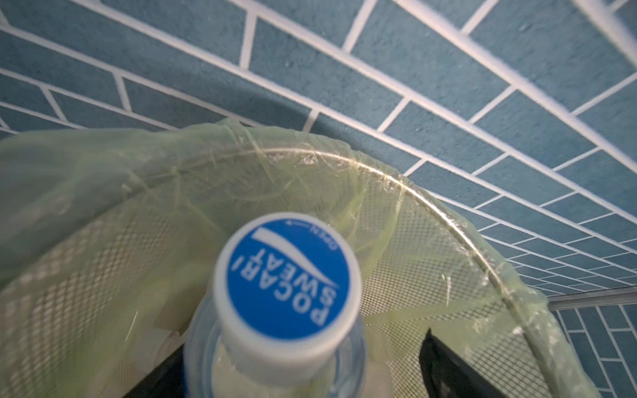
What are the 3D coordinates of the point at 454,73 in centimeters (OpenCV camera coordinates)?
(9.7, -8.3, 17.2)

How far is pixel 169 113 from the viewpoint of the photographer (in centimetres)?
20.7

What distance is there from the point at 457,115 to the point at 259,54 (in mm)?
166

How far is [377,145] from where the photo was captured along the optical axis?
0.230 metres

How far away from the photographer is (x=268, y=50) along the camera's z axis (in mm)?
163

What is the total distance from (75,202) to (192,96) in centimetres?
15.3

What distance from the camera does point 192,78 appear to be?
18.0 centimetres

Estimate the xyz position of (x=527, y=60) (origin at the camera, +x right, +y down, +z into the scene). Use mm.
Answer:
(140, -86, 165)

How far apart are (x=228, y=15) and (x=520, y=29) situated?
18.0 cm

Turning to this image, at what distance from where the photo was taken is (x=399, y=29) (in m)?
0.152

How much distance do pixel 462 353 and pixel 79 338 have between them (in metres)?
0.223

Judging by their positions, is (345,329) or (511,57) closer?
(345,329)

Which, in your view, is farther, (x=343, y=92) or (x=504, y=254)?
(x=504, y=254)

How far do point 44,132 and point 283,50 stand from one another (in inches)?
10.63

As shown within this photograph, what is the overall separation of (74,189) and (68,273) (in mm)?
27

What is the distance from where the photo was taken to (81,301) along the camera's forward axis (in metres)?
0.078

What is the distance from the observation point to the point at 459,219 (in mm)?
151

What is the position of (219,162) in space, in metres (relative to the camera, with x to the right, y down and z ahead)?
(-0.044, -0.015, 0.099)

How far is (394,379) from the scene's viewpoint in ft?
0.651

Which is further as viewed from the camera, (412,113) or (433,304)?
(412,113)

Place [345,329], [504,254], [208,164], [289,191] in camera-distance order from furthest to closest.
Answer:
[504,254] > [289,191] > [208,164] > [345,329]

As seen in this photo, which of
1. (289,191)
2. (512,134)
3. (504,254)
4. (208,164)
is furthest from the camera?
(504,254)

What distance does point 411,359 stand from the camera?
0.188 metres
